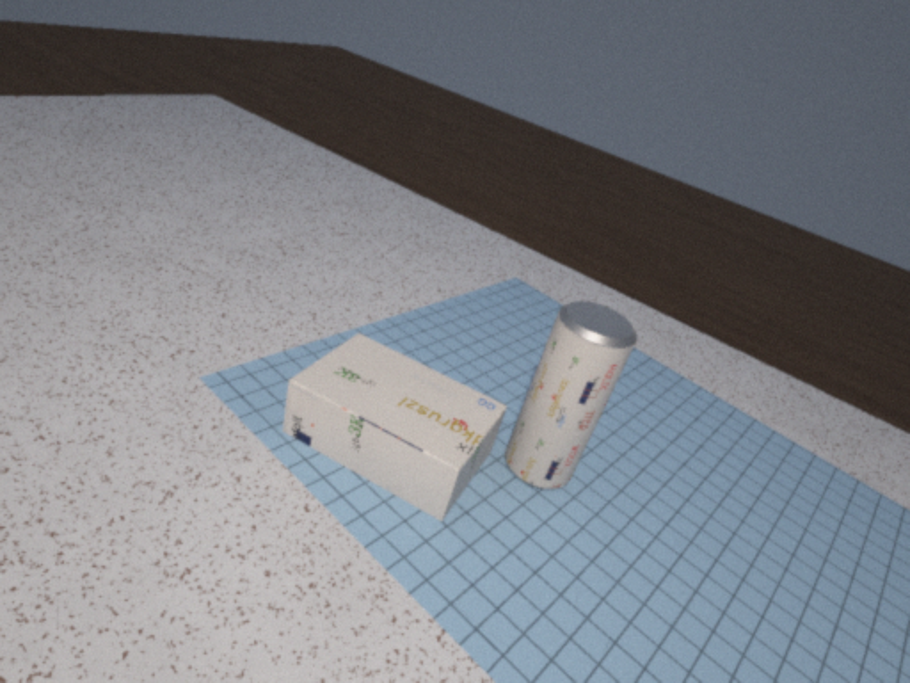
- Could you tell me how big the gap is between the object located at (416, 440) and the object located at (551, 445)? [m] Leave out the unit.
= 0.010
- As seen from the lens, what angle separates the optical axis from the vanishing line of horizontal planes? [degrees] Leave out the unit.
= 31
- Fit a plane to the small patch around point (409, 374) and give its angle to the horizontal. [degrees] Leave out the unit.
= 0
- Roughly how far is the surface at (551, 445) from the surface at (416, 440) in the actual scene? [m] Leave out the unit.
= 0.097
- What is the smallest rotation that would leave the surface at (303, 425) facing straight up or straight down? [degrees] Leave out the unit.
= 90
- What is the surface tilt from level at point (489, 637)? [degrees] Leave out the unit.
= 0
